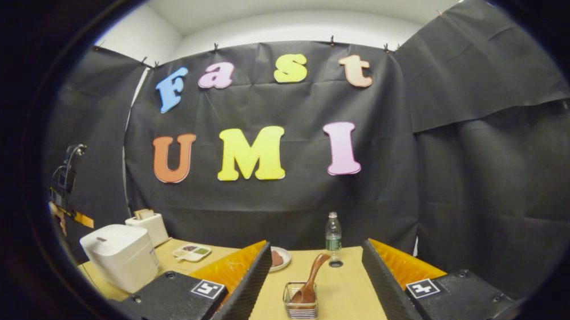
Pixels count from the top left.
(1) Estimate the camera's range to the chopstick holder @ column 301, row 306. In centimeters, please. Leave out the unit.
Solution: 25.5
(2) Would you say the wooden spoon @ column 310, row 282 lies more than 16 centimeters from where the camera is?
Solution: Yes.
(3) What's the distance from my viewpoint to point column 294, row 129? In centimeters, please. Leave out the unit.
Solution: 94.8
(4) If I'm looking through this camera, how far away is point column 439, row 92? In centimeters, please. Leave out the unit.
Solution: 59.9
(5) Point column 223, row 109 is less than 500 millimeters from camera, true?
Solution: No.
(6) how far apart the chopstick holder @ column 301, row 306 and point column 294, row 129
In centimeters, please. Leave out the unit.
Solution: 86.7
